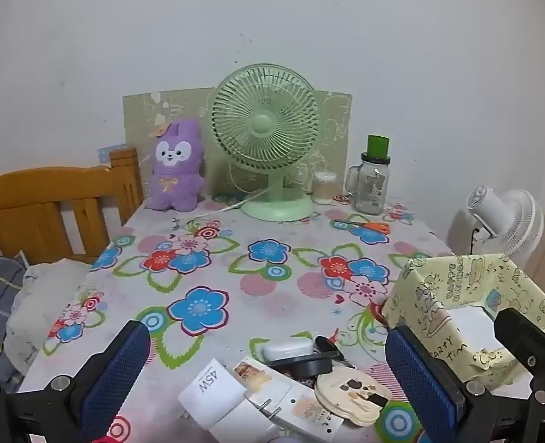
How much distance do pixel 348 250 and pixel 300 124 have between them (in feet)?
0.803

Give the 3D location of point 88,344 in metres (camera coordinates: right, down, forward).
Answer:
(-0.232, 0.151, 0.278)

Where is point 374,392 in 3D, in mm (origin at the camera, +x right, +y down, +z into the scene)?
(101, 165, 228)

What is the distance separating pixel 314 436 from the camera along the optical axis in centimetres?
18.9

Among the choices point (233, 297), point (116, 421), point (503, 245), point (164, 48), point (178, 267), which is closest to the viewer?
point (116, 421)

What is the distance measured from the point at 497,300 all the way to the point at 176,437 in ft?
1.462

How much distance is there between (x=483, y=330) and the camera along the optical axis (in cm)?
30.1

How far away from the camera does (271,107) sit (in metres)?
0.474

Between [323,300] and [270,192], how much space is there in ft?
1.085

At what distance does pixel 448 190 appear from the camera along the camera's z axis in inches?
31.88

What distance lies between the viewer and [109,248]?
485 mm

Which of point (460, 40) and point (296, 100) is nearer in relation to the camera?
point (296, 100)

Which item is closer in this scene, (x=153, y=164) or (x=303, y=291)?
(x=303, y=291)

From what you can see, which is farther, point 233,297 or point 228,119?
point 228,119

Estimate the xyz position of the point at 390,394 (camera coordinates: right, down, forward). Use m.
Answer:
(0.120, 0.170, 0.228)

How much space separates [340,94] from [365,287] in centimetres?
50.8

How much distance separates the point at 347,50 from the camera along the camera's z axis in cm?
62.2

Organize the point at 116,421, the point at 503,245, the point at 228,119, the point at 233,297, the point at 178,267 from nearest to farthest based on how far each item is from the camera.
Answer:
the point at 116,421 < the point at 233,297 < the point at 178,267 < the point at 228,119 < the point at 503,245

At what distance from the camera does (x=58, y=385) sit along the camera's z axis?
0.055m

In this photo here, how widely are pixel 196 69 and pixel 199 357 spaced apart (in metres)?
0.637

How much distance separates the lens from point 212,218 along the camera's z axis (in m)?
0.615

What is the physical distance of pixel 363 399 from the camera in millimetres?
215

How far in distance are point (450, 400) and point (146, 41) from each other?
2.655 feet
